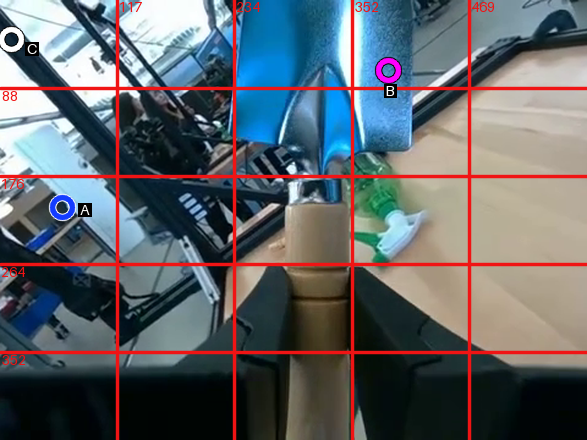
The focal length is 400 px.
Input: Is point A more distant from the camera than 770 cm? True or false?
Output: false
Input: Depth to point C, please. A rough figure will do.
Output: 62 cm
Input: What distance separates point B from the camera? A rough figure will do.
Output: 10 cm
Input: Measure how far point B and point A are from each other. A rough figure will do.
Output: 595 cm
